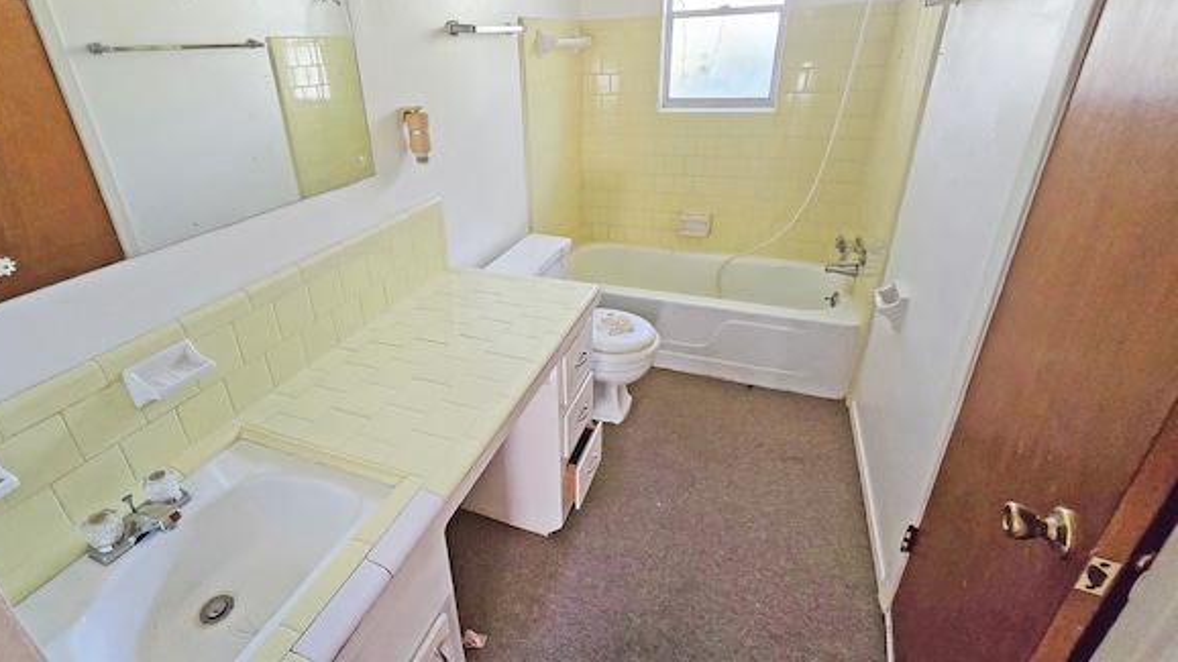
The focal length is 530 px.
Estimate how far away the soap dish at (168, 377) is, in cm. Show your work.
Edges: (131, 400), (212, 359)
True span ≈ 16.7 cm
Span in pixels = √((212 - 131)² + (400 - 359)²) = 91 px
Depth = focal length · true span / span in pixels = 530 · 16.7 / 91 = 97.3 cm
